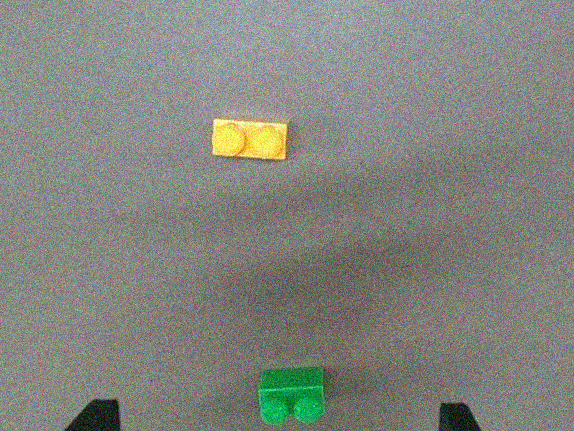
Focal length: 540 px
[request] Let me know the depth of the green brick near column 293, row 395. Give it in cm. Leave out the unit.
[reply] 51.5
